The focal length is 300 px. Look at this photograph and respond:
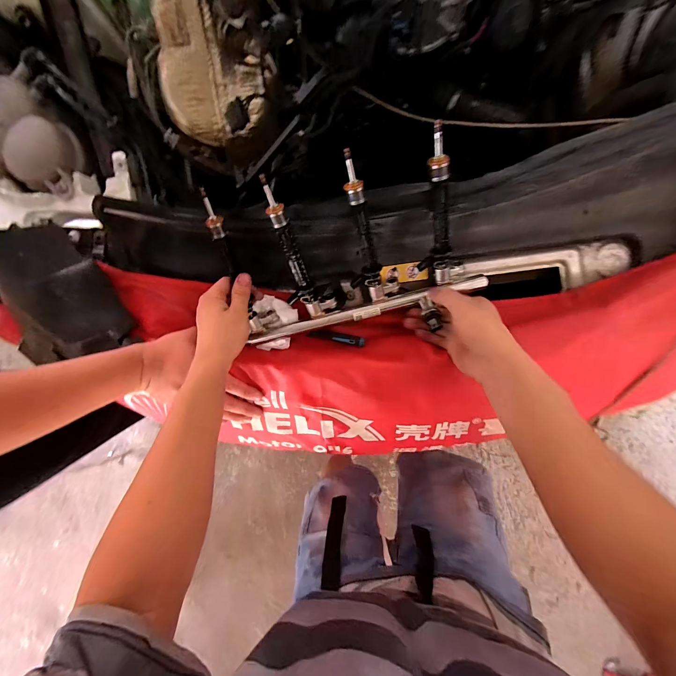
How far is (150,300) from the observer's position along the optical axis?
1.556ft

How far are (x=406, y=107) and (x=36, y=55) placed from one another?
562 mm

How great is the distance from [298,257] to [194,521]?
29.9 cm

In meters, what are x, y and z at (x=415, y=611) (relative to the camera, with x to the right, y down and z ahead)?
(0.072, 0.254, 0.280)

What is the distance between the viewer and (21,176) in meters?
0.460

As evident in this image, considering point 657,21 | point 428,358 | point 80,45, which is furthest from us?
point 657,21

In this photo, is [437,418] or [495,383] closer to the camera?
[495,383]

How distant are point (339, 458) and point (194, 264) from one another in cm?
81.4

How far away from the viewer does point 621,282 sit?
0.392 m

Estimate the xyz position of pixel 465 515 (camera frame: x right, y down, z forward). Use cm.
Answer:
(24.6, 34.2, 58.2)

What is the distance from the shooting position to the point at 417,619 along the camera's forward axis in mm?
269

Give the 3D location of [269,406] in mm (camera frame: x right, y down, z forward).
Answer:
(-104, 104, 457)

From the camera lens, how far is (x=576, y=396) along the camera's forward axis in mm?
427

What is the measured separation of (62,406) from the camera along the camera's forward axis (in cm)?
35.4

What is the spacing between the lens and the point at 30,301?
0.422m

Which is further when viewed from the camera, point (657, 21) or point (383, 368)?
point (657, 21)

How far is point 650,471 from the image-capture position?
121.5 centimetres

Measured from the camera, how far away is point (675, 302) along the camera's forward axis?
36.4 cm

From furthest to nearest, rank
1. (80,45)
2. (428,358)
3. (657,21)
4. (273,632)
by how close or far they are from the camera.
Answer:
(657,21), (80,45), (428,358), (273,632)

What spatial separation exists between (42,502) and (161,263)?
64.98 inches

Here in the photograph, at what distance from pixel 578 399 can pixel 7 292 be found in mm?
817

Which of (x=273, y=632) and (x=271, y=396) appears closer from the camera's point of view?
(x=273, y=632)

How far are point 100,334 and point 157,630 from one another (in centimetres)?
37.2
